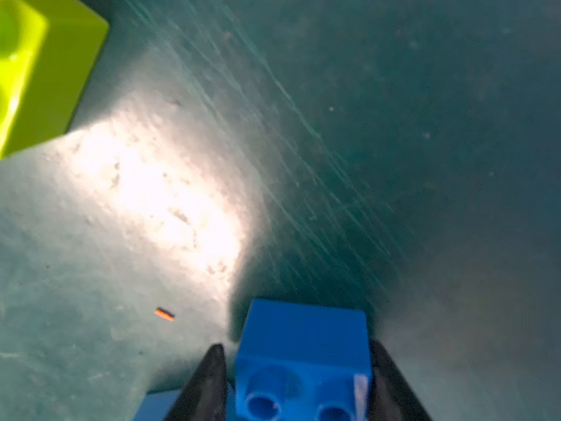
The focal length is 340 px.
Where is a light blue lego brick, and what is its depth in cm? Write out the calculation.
Pixel: (303, 369)
Opposite edges: (236, 385), (367, 400)
Size in the image = sqrt((367 - 236)^2 + (400 - 385)^2) = 132 px
Actual size: about 3.0 cm
Distance from the camera = focal length * actual size / size in the image = 340 * 3.0 / 132 = 7.7 cm
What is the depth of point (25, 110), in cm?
6.9
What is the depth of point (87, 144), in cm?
8.8
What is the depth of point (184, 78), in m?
0.081
